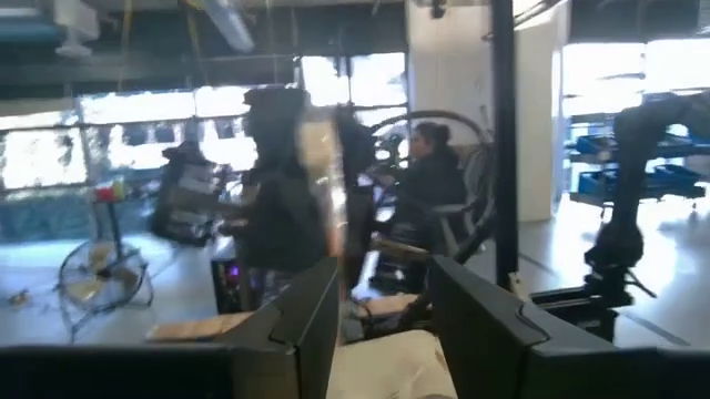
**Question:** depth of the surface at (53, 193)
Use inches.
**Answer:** around 163.3 in

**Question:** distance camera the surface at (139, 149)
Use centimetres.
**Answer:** around 416.9 cm

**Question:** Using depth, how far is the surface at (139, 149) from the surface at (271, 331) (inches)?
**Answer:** around 191.8 in

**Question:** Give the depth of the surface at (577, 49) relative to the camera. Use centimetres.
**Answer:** around 429.1 cm

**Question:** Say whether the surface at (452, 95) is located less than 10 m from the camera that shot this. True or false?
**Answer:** true

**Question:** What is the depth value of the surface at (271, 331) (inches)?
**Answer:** around 2.4 in

